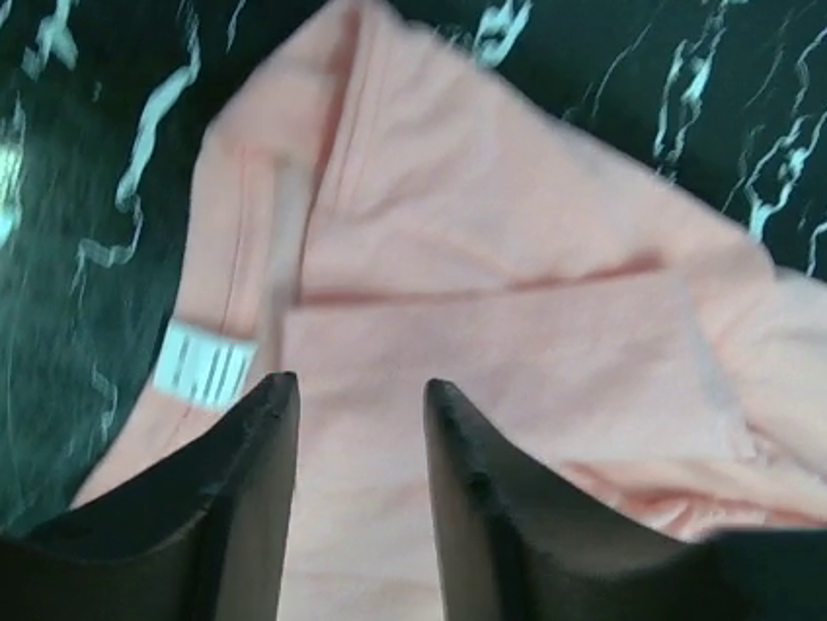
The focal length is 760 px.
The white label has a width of 3.1 cm.
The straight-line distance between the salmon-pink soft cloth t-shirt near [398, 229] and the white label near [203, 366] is 8.4 cm.
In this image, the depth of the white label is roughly 26.6 cm.
